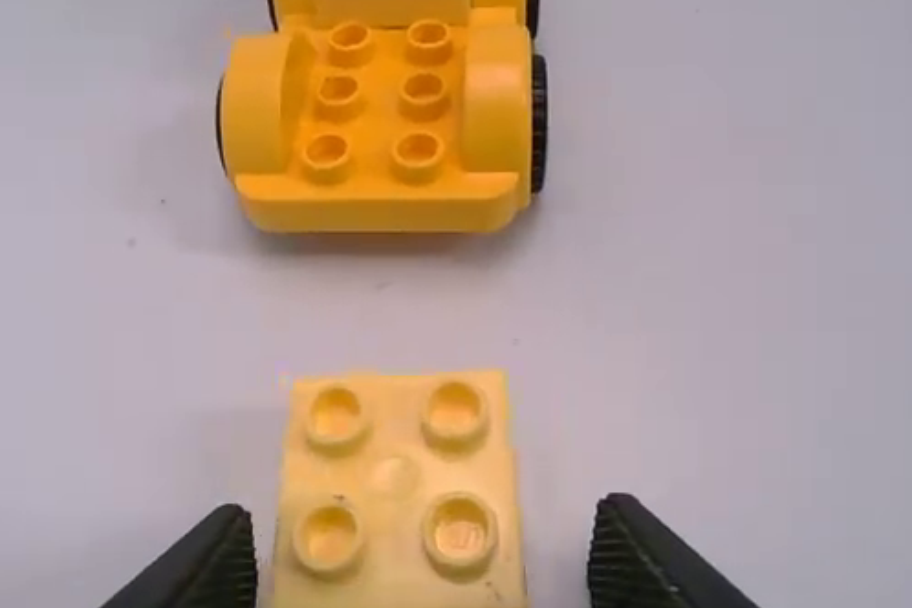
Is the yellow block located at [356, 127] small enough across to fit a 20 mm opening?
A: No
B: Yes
A

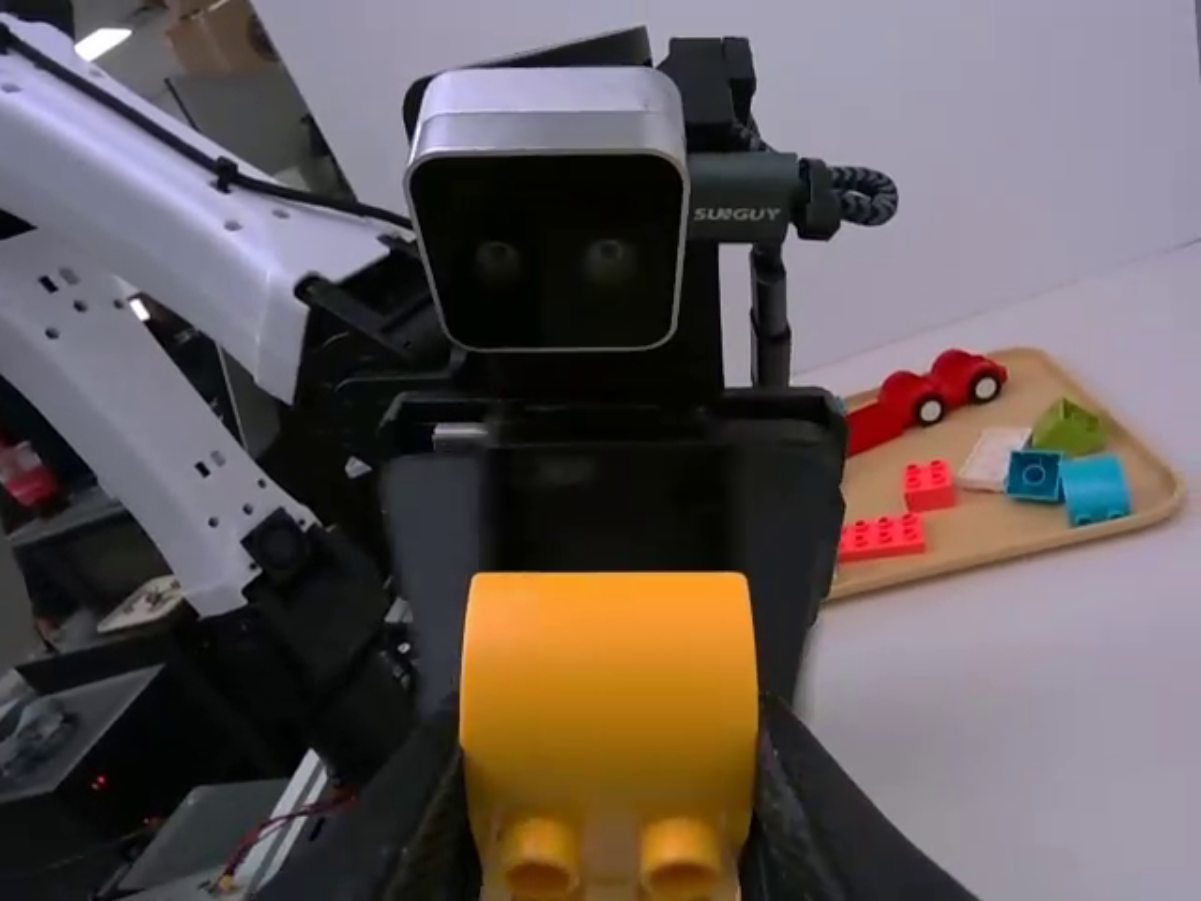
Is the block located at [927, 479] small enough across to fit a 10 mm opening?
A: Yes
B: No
B

